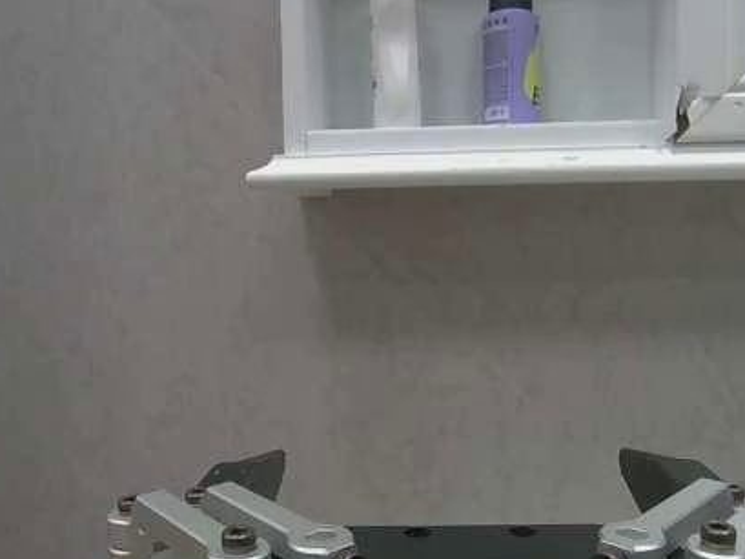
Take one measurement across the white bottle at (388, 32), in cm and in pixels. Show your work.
True span ≈ 3.4 cm
Edge pixels: (372, 33), (415, 31)
Span in pixels = √((415 − 372)² + (33 − 31)²) = 43 px
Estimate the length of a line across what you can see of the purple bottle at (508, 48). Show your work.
True span ≈ 4.4 cm
Edge pixels: (483, 48), (540, 48)
Span in pixels = 540 − 483 = 57 px
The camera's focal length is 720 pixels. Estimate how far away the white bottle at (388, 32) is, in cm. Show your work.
Distance from the camera = focal length × true span / span in pixels = 720 × 3.4 / 43 = 56.9 cm
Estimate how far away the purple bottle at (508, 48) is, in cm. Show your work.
Distance from the camera = focal length × true span / span in pixels = 720 × 4.4 / 57 = 55.6 cm
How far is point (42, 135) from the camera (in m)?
0.668
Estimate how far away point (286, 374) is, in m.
0.654
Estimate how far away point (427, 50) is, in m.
0.608
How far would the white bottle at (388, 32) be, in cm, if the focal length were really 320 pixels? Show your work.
Distance from the camera = focal length × true span / span in pixels = 320 × 3.4 / 43 = 25.3 cm
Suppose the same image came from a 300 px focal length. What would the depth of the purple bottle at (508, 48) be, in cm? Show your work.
Distance from the camera = focal length × true span / span in pixels = 300 × 4.4 / 57 = 23.2 cm
